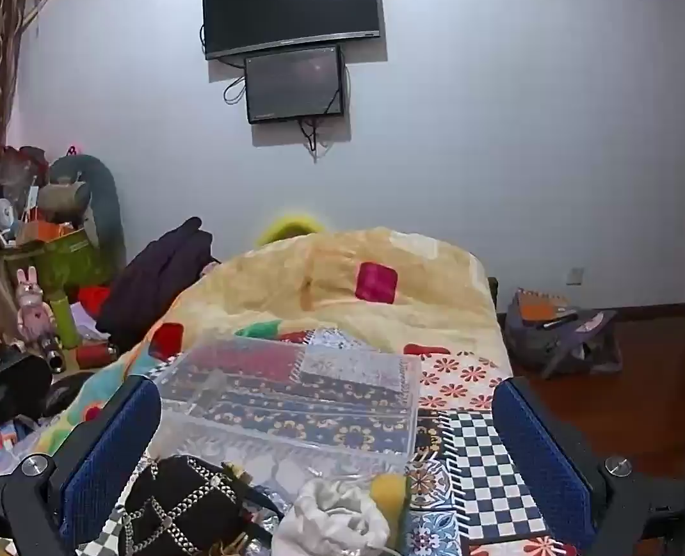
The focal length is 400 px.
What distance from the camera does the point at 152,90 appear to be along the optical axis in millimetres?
1536

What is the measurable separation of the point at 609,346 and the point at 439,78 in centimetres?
126.6

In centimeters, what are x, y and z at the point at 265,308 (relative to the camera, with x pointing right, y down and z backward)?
(-16.6, 6.6, -84.2)

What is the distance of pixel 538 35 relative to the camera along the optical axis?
4.179ft

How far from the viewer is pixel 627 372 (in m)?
1.291

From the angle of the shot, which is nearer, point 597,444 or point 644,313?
point 597,444

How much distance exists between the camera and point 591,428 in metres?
1.057

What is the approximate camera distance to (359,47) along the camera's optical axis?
1399 millimetres

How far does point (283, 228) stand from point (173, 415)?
140.6 cm

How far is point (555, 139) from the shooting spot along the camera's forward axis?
1429mm

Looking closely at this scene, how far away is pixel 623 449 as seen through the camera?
938 millimetres

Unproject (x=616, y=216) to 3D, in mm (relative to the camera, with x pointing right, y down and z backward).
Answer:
(1275, -277, -1499)

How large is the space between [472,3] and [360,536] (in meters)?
1.742

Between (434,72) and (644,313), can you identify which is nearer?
(434,72)

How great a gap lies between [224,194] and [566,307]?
4.988ft

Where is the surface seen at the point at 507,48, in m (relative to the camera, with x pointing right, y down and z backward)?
(0.687, -0.930, -1.318)

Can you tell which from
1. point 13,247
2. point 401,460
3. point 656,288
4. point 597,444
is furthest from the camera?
point 656,288

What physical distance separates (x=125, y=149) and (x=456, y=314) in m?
1.695

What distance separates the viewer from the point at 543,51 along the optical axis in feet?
4.257

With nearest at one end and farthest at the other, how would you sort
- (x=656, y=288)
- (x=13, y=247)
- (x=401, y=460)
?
1. (x=401, y=460)
2. (x=13, y=247)
3. (x=656, y=288)

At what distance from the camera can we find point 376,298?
82.1 centimetres

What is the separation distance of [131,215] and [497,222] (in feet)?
5.653

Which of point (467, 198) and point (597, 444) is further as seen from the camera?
point (467, 198)
